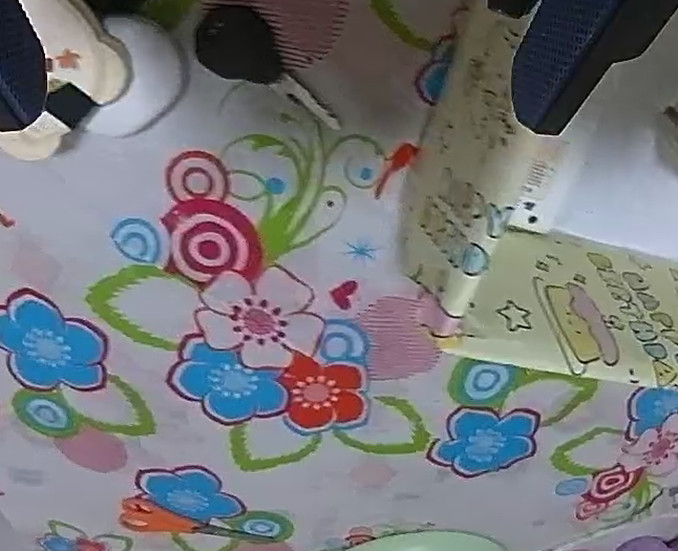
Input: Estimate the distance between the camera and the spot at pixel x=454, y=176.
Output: 0.223 m.
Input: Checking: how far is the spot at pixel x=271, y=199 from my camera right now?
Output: 0.299 m.
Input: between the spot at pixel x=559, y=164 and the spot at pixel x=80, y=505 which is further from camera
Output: The spot at pixel x=80, y=505.
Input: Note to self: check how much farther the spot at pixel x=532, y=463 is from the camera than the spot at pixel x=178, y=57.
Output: 0.199 m.
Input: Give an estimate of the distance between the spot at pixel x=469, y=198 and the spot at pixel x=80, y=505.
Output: 0.414 m.
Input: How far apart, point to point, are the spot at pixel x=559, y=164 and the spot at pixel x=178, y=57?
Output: 0.165 m.
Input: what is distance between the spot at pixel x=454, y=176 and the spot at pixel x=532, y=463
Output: 0.293 m.
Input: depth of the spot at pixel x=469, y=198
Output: 0.206 m.
